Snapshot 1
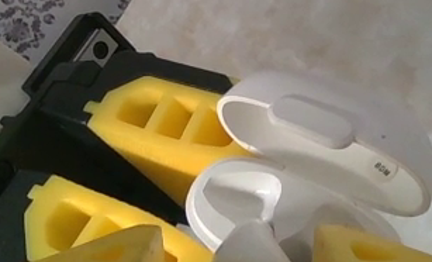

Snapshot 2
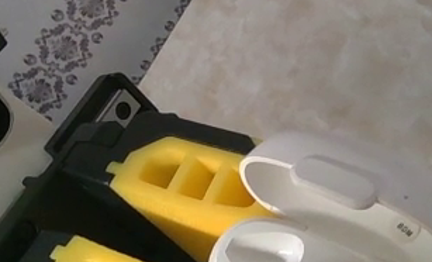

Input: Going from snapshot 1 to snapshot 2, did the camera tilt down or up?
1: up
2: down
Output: 1: up
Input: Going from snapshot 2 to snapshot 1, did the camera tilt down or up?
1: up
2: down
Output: 2: down
